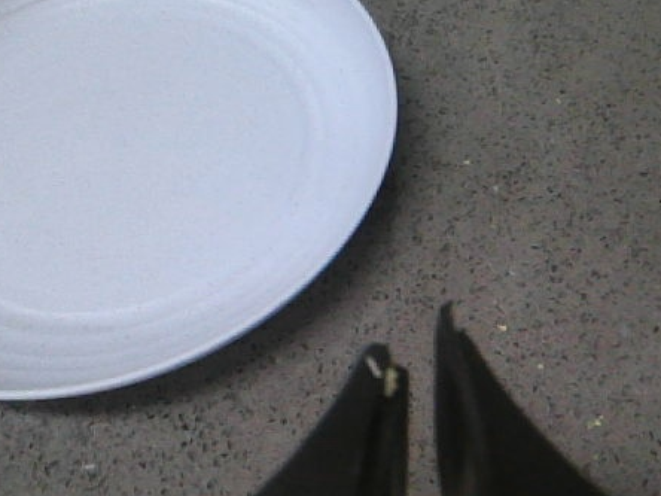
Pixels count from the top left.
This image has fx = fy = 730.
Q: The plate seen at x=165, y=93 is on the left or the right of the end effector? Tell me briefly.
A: Left for the plate.
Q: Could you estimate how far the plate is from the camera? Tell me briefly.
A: The camera is 32.1 cm from the plate.
